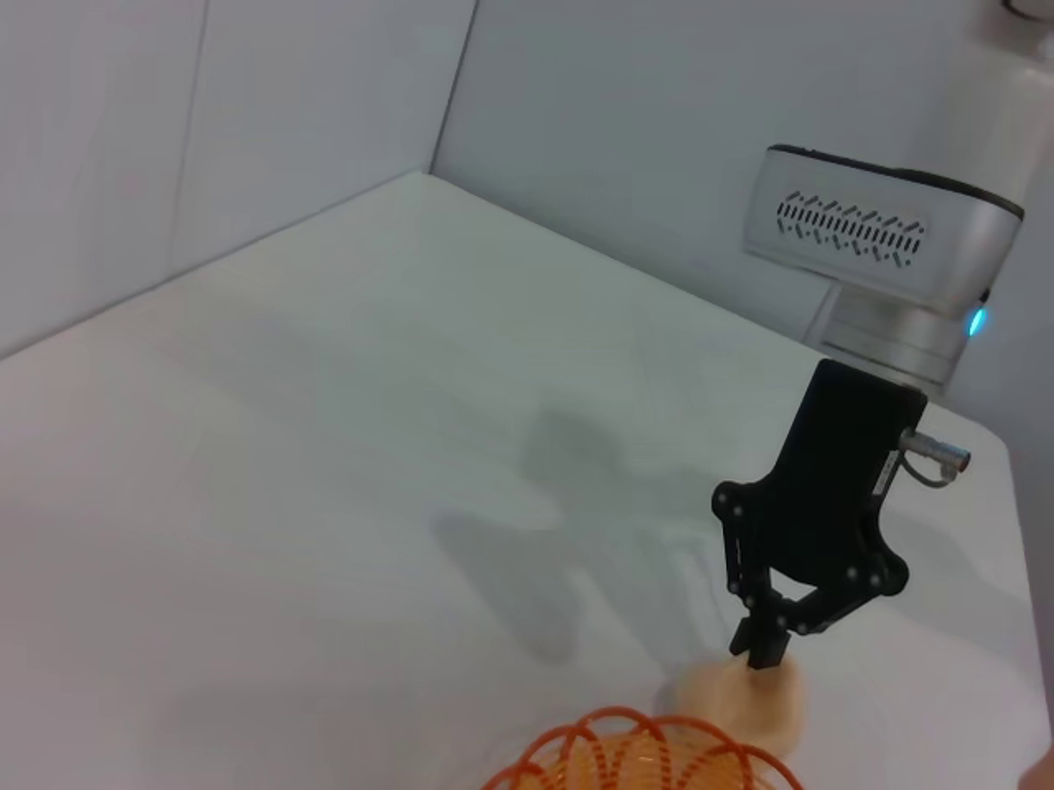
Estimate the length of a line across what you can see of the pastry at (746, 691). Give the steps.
Physical span ≈ 5.5 cm
Endpoints: (691, 668), (803, 716)
Span in pixels = √((803 - 691)² + (716 - 668)²) = 122 px
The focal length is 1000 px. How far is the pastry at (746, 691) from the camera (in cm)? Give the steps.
Depth = focal length × physical span / span in pixels = 1000 × 5.5 / 122 = 45.1 cm
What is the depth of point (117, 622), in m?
0.417
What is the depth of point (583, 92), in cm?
87.9
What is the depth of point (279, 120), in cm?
66.6
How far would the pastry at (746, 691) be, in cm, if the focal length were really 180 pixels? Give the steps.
Depth = focal length × physical span / span in pixels = 180 × 5.5 / 122 = 8.1 cm
